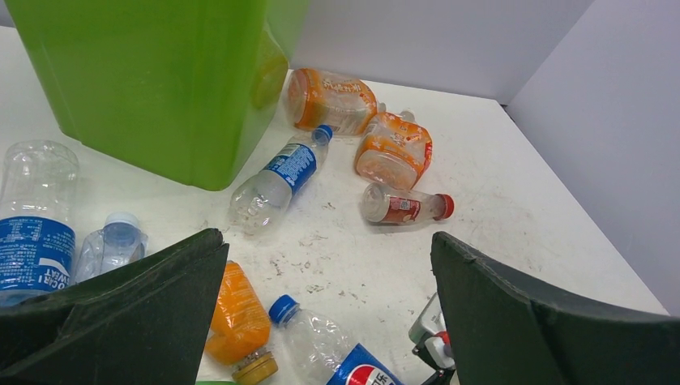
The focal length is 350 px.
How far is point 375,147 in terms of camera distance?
0.543 metres

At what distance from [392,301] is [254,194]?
22.1cm

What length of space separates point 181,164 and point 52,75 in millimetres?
157

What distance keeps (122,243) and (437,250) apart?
33.2 centimetres

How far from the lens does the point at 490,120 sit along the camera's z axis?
0.863 meters

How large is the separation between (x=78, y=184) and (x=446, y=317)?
45.1cm

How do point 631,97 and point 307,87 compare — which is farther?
point 631,97

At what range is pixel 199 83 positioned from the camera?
0.337 metres

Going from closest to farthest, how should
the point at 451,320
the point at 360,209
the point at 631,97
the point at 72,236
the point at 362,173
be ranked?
the point at 451,320, the point at 72,236, the point at 360,209, the point at 362,173, the point at 631,97

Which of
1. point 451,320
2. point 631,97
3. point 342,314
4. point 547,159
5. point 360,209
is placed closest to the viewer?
point 451,320

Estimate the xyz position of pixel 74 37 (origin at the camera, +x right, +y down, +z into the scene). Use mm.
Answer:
(-251, -147, 329)

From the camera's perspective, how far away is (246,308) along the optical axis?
0.333 meters

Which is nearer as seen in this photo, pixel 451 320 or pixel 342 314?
pixel 451 320

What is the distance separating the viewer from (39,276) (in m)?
0.292

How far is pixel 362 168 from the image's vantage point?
1.853 ft

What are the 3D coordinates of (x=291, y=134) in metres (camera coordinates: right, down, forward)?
(-0.082, -0.098, 0.592)

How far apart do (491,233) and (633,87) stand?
1.503 feet

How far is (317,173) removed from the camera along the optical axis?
0.553 metres

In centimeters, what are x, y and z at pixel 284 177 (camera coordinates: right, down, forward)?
(-7.0, -1.8, 44.6)

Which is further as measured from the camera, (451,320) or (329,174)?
(329,174)

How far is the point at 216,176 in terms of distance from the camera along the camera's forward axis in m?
0.446

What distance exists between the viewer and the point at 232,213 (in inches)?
16.68

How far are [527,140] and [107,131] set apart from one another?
34.00 inches
